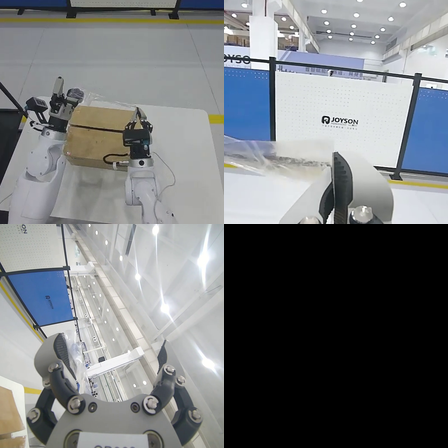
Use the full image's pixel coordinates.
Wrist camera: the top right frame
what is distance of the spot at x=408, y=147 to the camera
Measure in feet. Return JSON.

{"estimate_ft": 7.6}

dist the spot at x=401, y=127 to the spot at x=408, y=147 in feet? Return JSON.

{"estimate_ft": 0.8}

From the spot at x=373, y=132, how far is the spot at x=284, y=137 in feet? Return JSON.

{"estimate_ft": 3.3}

